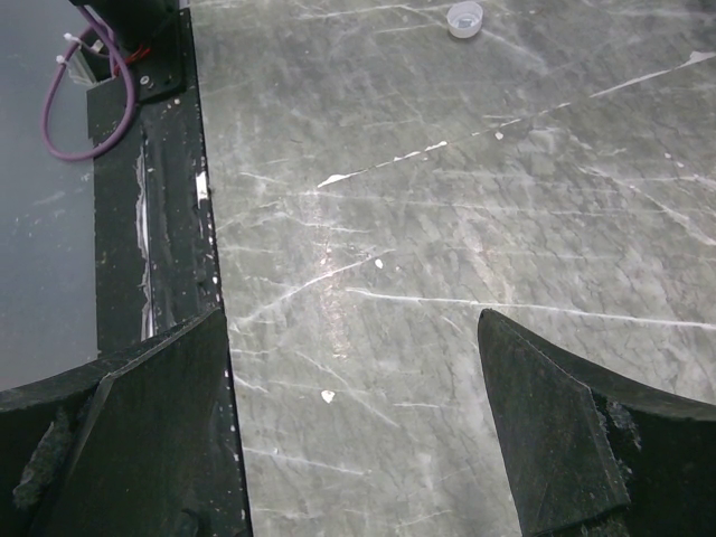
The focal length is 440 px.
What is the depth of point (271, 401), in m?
0.33
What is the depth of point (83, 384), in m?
0.08
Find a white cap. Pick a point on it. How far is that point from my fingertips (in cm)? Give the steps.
Where the fingertips would meet: pixel (350, 321), depth ≈ 14.9 cm
White cap: pixel (463, 30), depth ≈ 39.1 cm
Forward = object depth - fingertip depth = 39.1 - 14.9 = 24.2 cm
Right of the fingertips ≈ 9.3 cm
Down from the fingertips ≈ -22.9 cm
Straight-line distance = sqrt(forward^2 + right^2 + down^2) = sqrt(24.2^2 + 9.3^2 + (-22.9)^2) = 34.6 cm
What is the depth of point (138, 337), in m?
0.37
